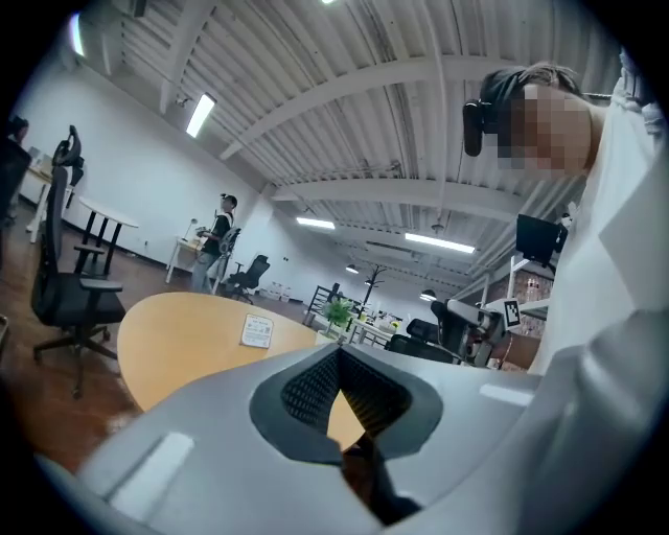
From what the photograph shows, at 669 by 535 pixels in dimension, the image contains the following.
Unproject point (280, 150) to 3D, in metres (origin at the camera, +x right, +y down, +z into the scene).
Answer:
(-1.124, -2.324, 2.642)

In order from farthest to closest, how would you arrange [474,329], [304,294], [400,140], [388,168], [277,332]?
[304,294]
[388,168]
[400,140]
[277,332]
[474,329]

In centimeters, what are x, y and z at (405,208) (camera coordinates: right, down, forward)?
(141.8, -121.4, 301.7)

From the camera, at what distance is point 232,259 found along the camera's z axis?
3.633m

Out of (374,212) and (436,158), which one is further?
(374,212)

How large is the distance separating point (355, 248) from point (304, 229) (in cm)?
193.6

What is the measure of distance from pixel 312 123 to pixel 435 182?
2.062m

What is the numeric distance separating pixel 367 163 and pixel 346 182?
63.6cm

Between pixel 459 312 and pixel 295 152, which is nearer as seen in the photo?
pixel 459 312

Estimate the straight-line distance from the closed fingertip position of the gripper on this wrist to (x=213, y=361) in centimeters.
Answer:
53.8

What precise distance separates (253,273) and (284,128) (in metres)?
3.055

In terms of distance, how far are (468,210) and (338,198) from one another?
225.8cm

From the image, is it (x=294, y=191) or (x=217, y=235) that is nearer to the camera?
(x=217, y=235)

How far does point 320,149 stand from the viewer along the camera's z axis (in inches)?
92.38

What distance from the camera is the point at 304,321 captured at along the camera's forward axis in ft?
12.889

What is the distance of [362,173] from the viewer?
2606 mm

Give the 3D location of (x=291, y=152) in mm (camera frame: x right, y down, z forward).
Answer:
(-889, -2237, 2606)

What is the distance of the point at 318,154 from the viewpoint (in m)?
2.470

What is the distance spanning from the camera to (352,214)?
165.12 inches

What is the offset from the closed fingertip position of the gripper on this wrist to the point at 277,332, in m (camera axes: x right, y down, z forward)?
(-0.372, 0.355, 0.783)

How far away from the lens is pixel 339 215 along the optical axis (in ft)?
15.064

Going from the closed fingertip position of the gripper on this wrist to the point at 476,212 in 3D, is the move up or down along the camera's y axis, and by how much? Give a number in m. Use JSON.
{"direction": "up", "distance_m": 0.846}

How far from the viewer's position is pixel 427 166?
6.241 ft

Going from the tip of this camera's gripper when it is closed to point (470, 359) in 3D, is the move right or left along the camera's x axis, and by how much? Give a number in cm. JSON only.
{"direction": "right", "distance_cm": 27.3}

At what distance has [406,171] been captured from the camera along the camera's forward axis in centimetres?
214.8

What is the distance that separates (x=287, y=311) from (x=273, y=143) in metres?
4.000

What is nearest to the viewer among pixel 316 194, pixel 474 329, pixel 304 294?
pixel 474 329
